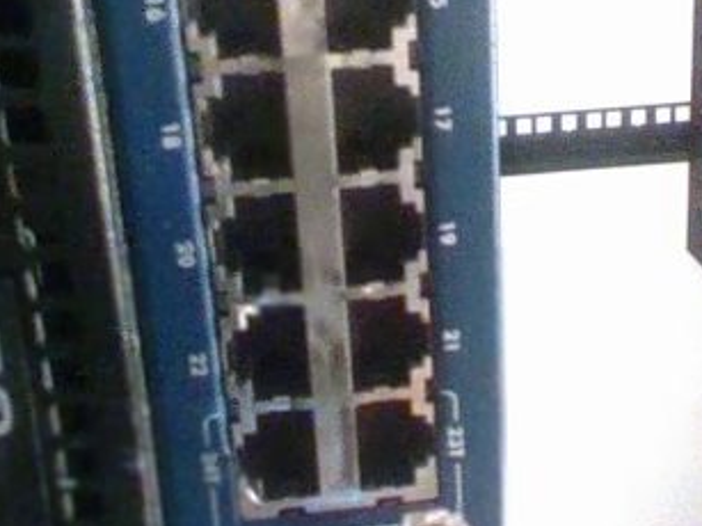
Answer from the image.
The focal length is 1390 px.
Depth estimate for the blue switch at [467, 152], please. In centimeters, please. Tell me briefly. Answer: Somewhere near 16.4 centimeters.
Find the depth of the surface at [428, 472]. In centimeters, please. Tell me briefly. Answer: Maybe 17.8 centimeters.
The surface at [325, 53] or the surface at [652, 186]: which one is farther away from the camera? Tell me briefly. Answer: The surface at [652, 186] is further away.
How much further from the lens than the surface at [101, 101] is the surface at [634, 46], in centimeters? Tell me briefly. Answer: 190.7 centimeters.
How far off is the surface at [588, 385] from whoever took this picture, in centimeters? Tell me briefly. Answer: 265.2 centimeters.
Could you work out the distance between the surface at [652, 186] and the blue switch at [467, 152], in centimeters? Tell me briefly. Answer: Looks like 245.2 centimeters.
